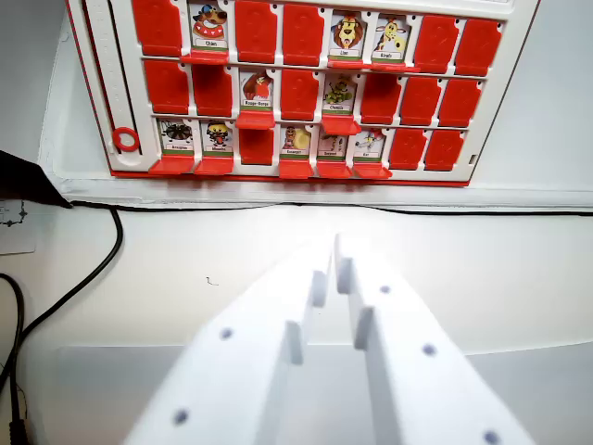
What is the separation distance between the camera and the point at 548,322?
297 millimetres

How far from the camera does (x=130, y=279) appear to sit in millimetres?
266

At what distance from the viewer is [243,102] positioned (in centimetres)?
24.7

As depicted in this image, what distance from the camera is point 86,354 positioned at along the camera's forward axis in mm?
247

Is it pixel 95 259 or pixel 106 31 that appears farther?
pixel 95 259

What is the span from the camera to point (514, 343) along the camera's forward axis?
28.8 centimetres

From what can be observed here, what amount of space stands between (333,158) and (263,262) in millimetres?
110

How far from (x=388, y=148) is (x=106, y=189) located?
0.788ft

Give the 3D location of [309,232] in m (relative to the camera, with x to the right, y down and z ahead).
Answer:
(0.011, 0.020, 0.291)

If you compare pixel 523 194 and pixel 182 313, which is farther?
pixel 523 194

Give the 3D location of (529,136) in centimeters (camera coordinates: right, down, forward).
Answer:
(21.0, -6.7, 29.2)

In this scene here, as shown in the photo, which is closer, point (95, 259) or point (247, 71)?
point (247, 71)

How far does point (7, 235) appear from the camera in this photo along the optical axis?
0.855 ft

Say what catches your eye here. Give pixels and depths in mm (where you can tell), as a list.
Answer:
- lion [346, 32]: 226 mm
- white card [15, 227]: 263 mm
- black cable [97, 269]
- white game board [483, 133]: 266 mm
- seventh [435, 42]: 227 mm
- red ring [124, 140]

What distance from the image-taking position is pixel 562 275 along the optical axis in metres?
0.31

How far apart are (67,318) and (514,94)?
412 millimetres

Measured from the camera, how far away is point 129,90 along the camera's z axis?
230mm

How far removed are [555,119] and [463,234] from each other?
129mm
